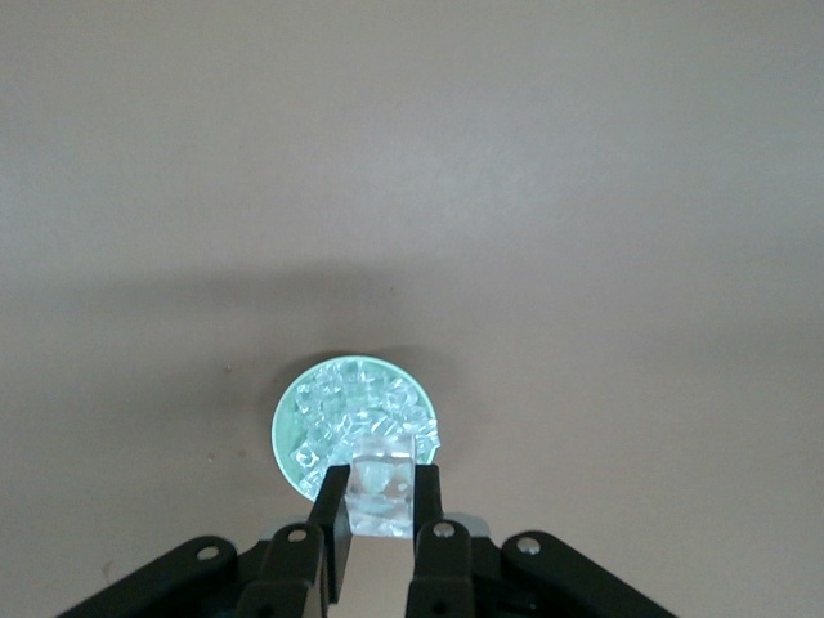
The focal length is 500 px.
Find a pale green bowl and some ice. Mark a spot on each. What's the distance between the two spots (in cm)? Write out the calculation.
Pale green bowl: pixel (287, 434), depth ~ 40.8 cm
Ice: pixel (381, 479), depth ~ 14.9 cm
Gap across the image ~ 10.7 cm
Depth gap = 40.8 - 14.9 = 25.9 cm
Straight-line distance = sqrt(gap across the image**2 + depth gap**2) = sqrt(10.7**2 + 25.9**2) = 28.0 cm
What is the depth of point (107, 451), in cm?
44.7
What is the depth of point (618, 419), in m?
0.477
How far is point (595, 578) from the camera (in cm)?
9.8
